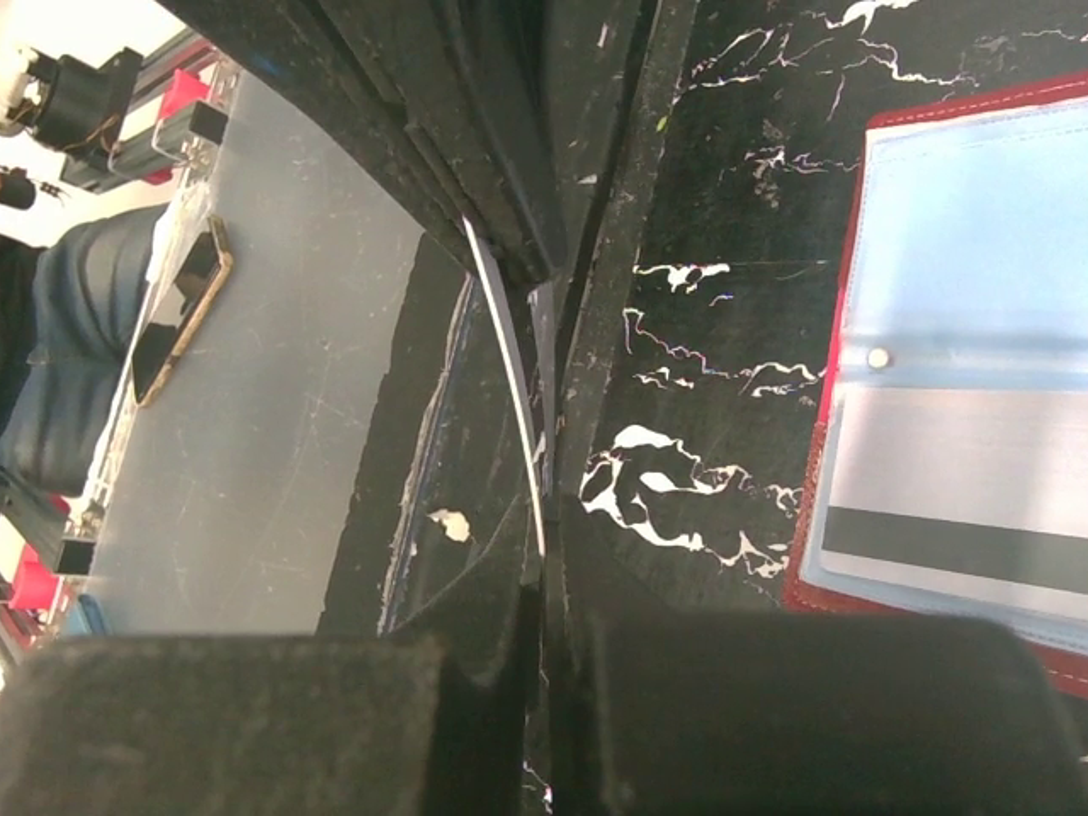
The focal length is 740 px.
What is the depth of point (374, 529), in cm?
37.3
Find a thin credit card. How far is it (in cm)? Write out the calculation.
Location: (1024, 500)
Endpoints: (1015, 607), (1040, 392)
Size in the image = sqrt((1040 - 1015)^2 + (607 - 392)^2) = 216 px
Actual size: about 5.4 cm
Depth = focal length * actual size / size in the image = 740 * 5.4 / 216 = 18.5 cm
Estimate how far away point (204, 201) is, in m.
0.678
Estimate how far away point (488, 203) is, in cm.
9.8
